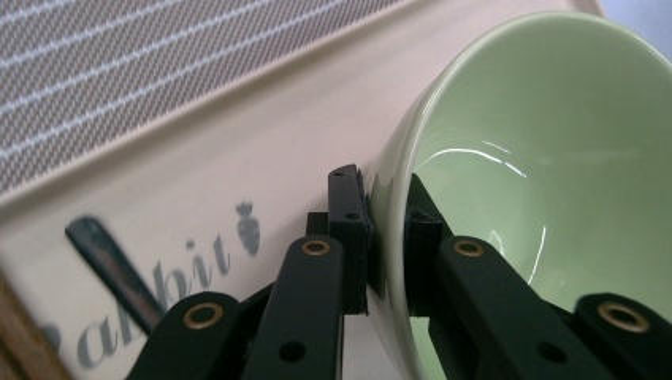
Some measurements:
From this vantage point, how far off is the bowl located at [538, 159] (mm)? 152 mm.
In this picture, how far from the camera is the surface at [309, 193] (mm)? 136 mm.
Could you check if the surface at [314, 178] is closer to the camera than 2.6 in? No.
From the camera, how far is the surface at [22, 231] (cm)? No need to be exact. 10 cm.
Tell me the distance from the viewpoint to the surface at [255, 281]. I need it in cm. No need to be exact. 13 cm.
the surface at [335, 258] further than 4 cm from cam Yes.
